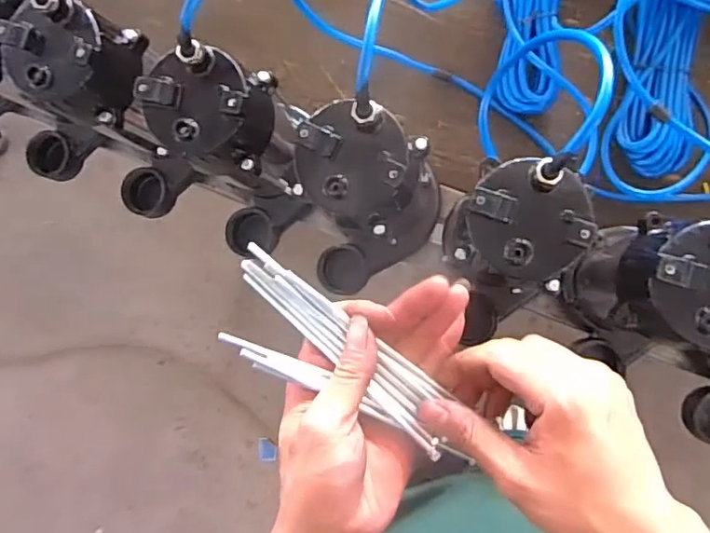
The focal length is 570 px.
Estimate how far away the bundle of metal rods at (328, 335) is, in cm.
32.6
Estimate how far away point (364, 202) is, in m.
0.47
